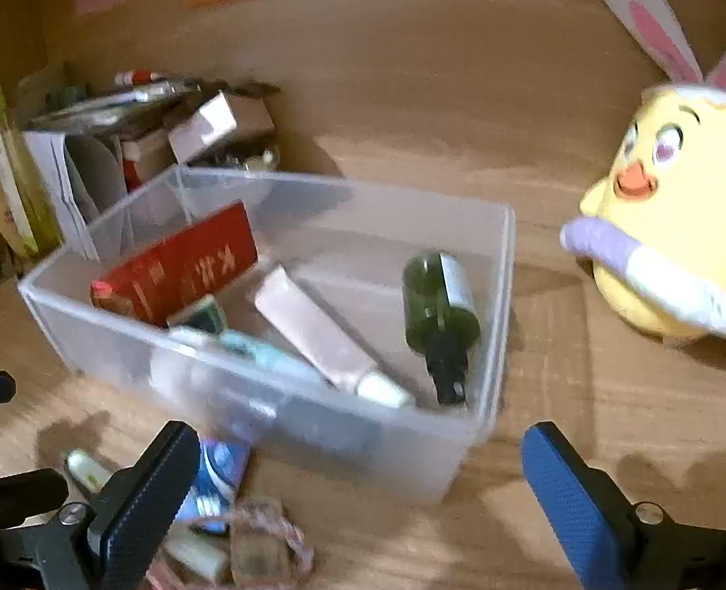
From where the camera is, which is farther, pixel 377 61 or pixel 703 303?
pixel 377 61

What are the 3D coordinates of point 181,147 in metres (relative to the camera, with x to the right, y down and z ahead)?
(-0.161, -0.134, 0.327)

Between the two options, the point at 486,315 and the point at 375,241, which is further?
the point at 375,241

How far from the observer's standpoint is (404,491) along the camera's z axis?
16.9 centimetres

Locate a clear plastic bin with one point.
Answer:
(473, 432)

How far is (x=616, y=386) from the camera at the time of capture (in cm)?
21.6

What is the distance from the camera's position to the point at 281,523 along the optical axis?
5.78 inches

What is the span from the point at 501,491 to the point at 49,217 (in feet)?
1.492

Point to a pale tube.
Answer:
[321, 339]

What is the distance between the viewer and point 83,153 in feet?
0.901

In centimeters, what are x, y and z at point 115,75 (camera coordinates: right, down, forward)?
(-29.2, -26.6, 37.4)

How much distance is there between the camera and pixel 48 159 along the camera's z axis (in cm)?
27.3

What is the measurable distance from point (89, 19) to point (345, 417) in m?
0.534

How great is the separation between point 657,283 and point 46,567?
25.8 cm

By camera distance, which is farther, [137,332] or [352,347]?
[352,347]

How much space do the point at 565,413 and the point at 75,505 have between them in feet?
0.742

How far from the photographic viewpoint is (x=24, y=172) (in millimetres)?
285

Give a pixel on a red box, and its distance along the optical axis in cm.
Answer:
[180,271], 24.9 cm

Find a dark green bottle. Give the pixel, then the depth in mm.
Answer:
(443, 307), 211 mm

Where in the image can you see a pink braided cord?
(305, 554)

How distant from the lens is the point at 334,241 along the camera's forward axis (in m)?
0.291

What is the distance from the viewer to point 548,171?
0.328 metres

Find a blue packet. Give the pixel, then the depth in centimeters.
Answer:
[215,483], 17.1 centimeters
